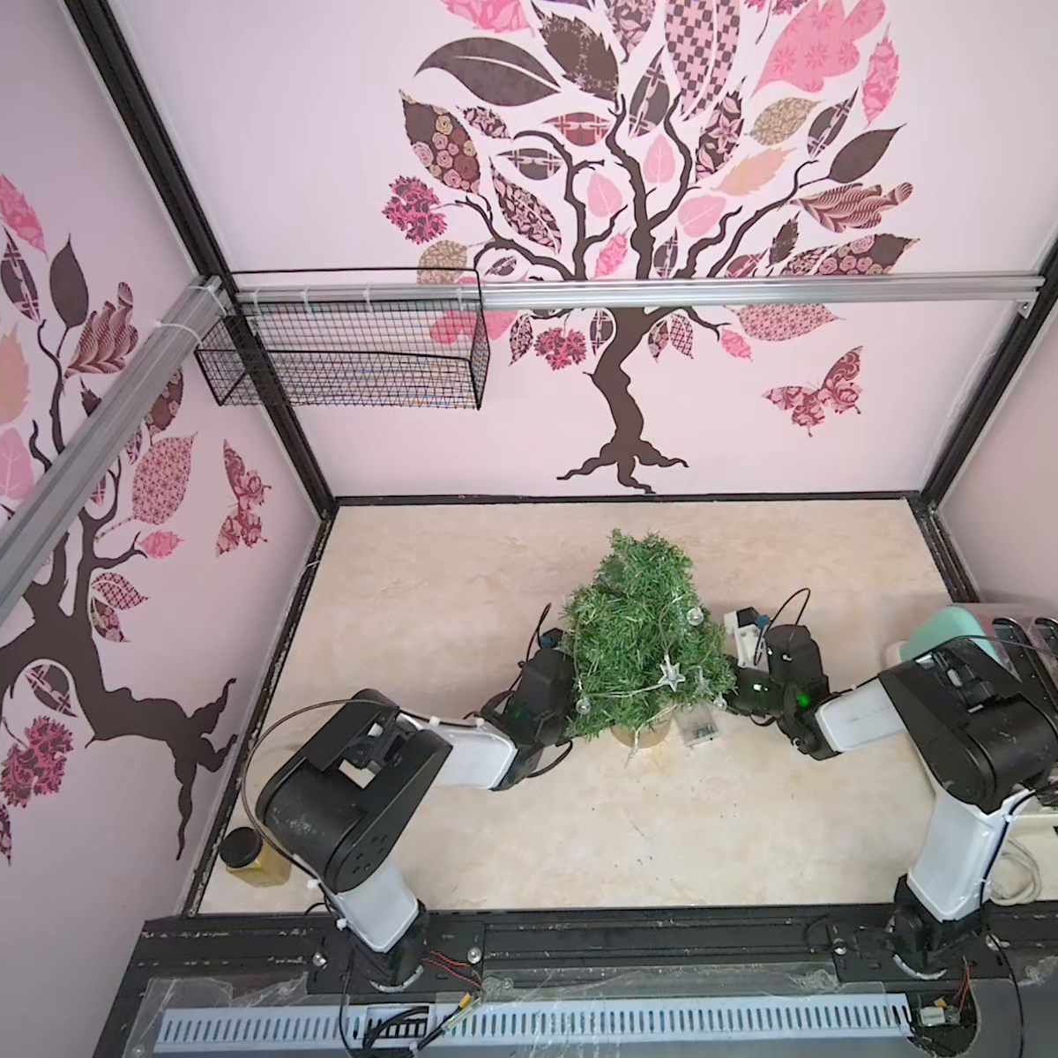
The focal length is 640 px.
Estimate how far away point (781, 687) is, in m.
0.80
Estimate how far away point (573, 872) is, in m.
0.82
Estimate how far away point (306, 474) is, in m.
1.19
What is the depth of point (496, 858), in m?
0.83
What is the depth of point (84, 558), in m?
0.69
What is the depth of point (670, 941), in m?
0.77
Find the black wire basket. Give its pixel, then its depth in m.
(435, 355), 0.829 m
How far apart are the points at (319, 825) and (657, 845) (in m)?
0.50
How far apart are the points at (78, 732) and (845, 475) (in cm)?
123.5
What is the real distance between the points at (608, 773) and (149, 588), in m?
0.64
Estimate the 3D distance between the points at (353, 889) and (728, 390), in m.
0.93
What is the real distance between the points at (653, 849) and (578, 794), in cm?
12.3
